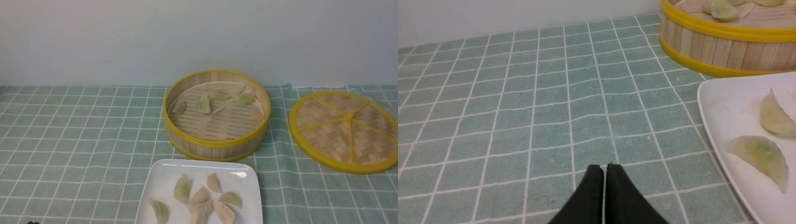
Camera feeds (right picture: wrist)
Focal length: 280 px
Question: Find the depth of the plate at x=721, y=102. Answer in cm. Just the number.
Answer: 33.3

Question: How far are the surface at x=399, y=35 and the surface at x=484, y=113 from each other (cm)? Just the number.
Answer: 31.2

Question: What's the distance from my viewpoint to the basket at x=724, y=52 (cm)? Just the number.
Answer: 36.1

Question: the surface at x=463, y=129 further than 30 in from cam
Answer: no

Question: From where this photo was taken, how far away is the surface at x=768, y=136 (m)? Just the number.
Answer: 0.291

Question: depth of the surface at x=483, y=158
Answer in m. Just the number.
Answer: 0.311

